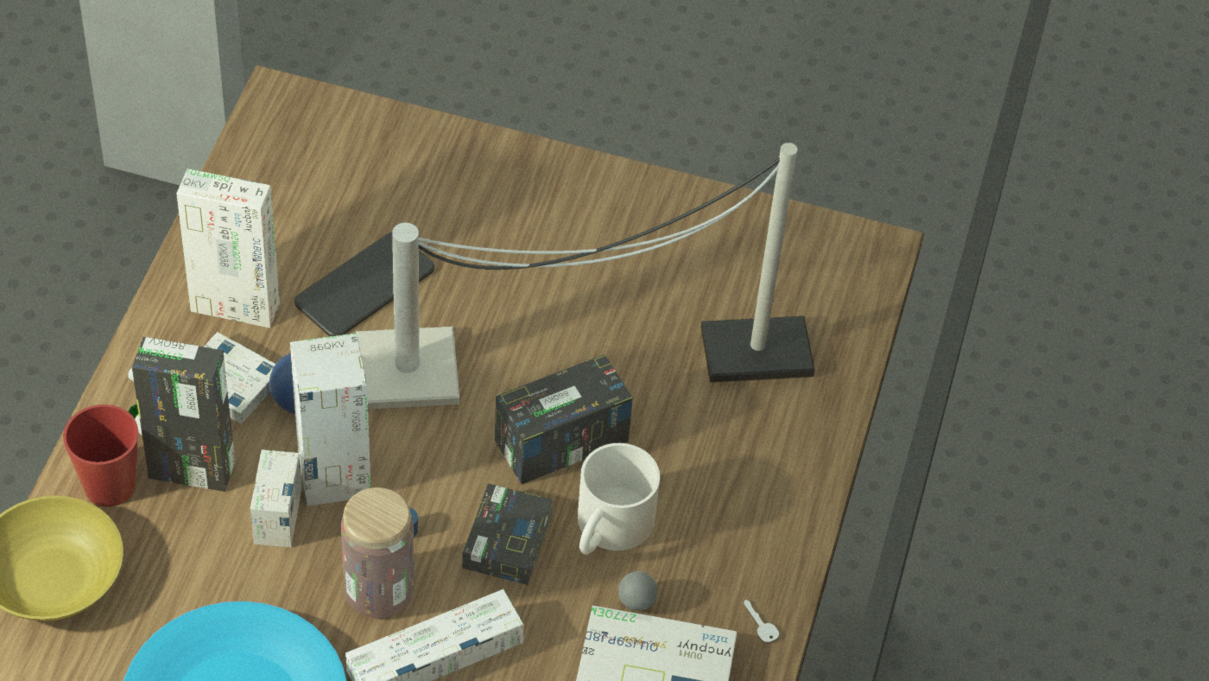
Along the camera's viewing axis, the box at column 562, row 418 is 2.69m out.
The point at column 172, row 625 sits 2.58m from the camera.
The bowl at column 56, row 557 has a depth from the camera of 2.65m.
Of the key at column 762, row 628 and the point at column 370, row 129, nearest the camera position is the key at column 762, row 628.
